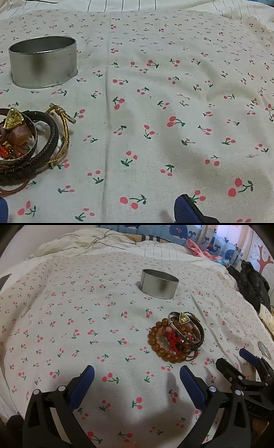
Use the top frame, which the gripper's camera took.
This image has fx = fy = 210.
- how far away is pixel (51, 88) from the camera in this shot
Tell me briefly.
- Close to 24.5 centimeters.
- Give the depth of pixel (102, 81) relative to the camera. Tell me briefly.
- Maybe 25.4 centimeters.
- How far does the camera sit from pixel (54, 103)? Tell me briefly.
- 22.0 centimeters.
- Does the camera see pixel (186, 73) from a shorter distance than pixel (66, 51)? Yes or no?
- no
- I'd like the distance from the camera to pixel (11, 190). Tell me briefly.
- I'd say 12.9 centimeters.
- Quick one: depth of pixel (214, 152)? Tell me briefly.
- Estimated at 15.5 centimeters.
